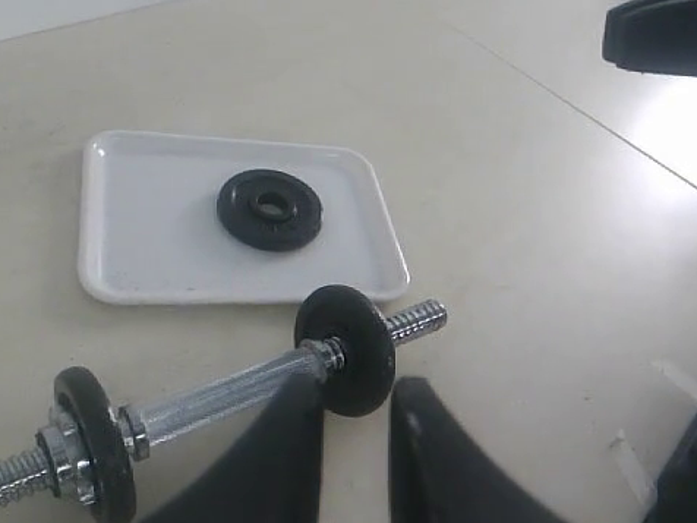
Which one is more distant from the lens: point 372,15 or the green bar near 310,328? No green bar visible
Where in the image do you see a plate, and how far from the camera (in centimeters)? 270,213, 62.2cm
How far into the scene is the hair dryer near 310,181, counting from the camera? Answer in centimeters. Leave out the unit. Not in frame
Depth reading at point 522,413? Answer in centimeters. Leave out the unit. 54.7
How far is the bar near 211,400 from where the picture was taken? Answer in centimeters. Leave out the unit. 44.3
